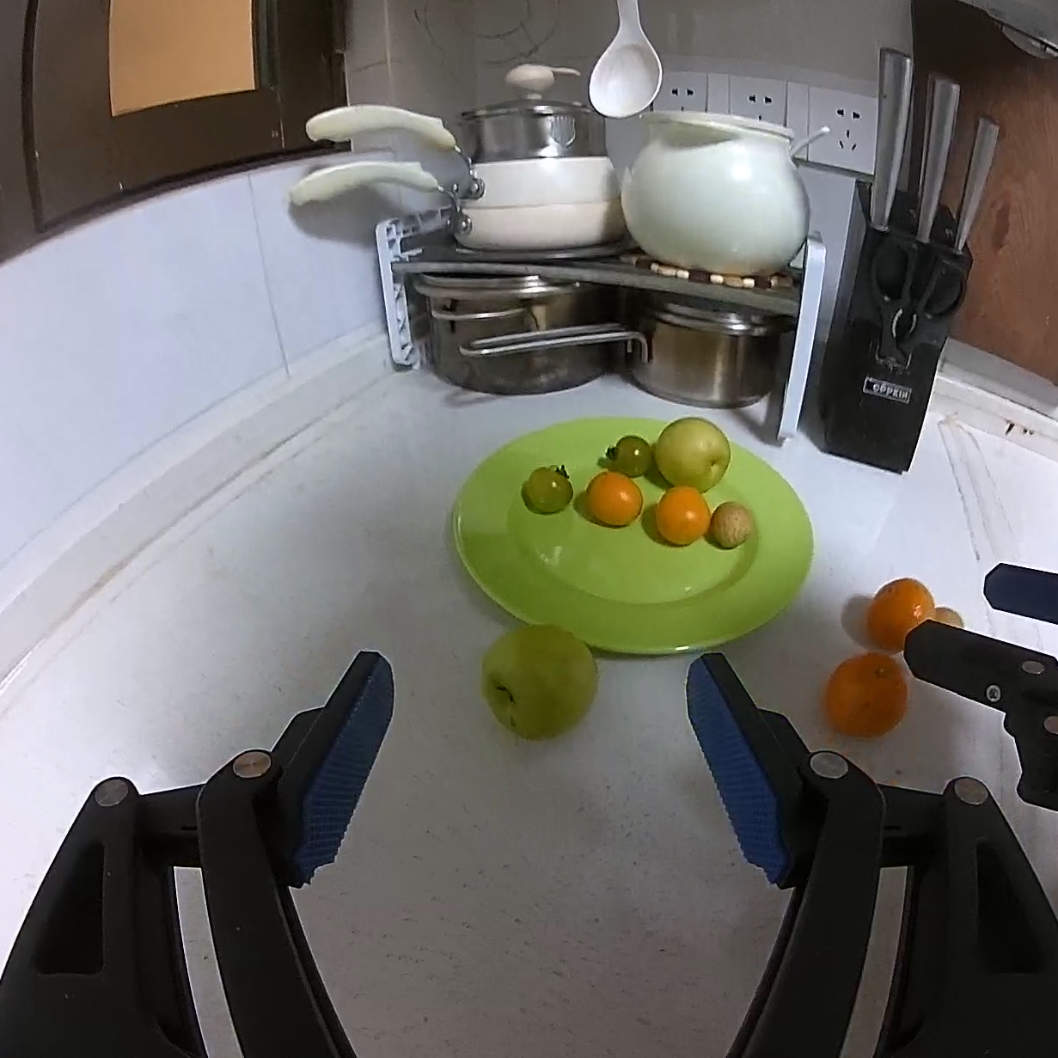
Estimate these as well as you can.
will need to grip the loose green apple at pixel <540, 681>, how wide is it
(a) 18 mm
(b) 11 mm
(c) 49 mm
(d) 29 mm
(c)
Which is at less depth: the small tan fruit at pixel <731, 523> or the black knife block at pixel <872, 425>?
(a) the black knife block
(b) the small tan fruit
(b)
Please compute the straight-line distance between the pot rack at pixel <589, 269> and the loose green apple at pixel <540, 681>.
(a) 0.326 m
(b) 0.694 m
(a)
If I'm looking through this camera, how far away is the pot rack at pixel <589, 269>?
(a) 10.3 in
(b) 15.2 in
(b)
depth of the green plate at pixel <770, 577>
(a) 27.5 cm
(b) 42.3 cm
(a)
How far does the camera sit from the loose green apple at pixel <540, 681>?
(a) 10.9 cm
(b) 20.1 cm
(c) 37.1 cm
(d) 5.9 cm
(b)
